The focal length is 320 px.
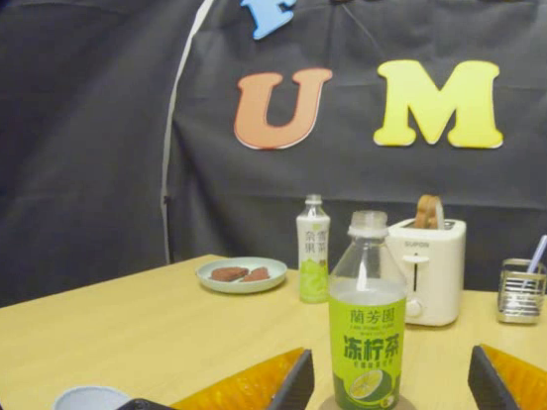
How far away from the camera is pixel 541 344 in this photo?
25.6cm

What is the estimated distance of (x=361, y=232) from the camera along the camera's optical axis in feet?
0.757

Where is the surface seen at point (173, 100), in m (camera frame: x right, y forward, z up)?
(-0.447, 1.200, 0.474)

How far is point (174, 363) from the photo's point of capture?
12.55 inches

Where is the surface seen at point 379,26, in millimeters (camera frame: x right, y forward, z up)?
(251, 784, 627)

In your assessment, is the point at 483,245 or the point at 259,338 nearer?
the point at 259,338

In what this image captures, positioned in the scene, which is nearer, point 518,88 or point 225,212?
point 518,88

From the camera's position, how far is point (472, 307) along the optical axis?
427 mm

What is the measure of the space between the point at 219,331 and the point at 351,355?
0.858ft

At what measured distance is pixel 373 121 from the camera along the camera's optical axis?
2.551ft

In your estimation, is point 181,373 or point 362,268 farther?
point 181,373

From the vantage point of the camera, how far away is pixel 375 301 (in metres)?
0.198

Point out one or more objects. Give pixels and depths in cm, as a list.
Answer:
- juice bottle (368, 319): 19.7 cm

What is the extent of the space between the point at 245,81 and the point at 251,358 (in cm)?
96.9

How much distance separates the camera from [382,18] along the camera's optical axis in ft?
2.549

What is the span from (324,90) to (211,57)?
569 millimetres

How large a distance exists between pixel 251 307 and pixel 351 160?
0.497 meters

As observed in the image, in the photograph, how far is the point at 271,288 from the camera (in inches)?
23.64
